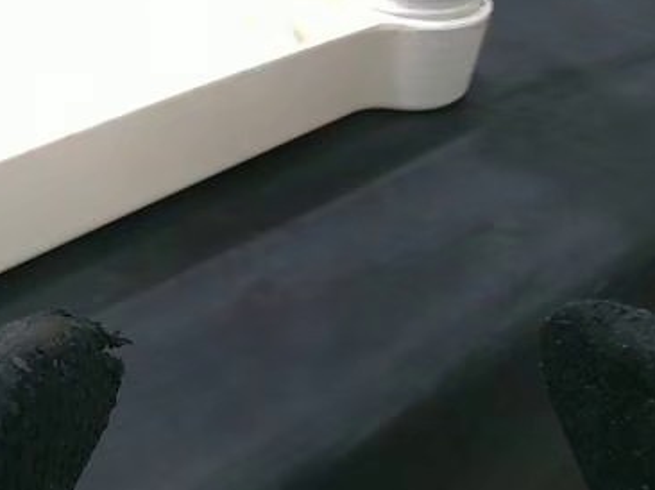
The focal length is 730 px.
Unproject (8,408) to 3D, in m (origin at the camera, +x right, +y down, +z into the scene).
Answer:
(-0.032, 0.016, 0.069)

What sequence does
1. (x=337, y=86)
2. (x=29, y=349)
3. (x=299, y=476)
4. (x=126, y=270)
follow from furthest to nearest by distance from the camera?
(x=337, y=86) → (x=126, y=270) → (x=299, y=476) → (x=29, y=349)

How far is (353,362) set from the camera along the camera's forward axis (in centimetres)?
20.2

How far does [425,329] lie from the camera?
0.701 ft

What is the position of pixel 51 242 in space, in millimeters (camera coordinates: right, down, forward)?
(-86, -1, 221)

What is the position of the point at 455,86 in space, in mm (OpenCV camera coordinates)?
(52, -64, 302)

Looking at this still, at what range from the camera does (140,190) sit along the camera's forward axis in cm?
23.7

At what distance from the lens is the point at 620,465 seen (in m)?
0.085

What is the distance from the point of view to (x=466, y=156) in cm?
28.1

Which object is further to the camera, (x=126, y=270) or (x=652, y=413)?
(x=126, y=270)

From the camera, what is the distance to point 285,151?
0.276m

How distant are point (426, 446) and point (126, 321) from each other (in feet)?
0.301

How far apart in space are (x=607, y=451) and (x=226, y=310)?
14.0 centimetres

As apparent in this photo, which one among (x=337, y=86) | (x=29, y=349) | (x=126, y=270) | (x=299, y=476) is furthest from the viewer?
(x=337, y=86)

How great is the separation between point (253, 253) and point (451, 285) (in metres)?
0.063

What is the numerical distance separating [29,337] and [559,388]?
0.069 meters

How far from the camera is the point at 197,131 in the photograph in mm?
243

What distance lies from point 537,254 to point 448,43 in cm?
9.8

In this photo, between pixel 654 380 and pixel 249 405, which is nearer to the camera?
pixel 654 380

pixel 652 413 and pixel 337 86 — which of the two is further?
pixel 337 86

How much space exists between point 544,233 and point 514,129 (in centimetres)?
6.5

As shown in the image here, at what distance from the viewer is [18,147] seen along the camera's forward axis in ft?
0.660

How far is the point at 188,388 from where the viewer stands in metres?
0.190
